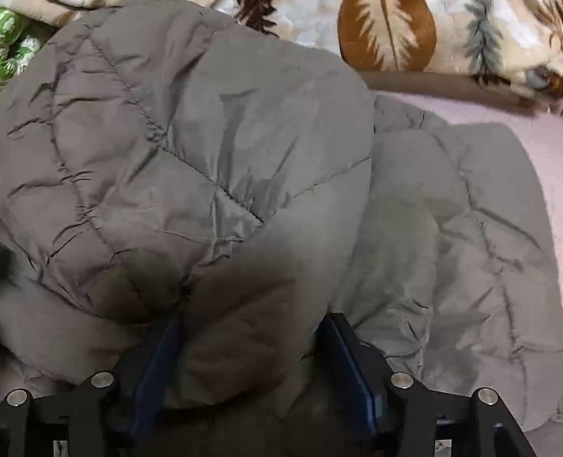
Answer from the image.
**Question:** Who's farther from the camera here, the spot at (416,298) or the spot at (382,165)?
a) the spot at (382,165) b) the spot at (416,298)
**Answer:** a) the spot at (382,165)

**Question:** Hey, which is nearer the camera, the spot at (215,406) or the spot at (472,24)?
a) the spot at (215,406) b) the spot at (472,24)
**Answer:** a) the spot at (215,406)

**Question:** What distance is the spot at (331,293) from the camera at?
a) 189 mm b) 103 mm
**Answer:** b) 103 mm

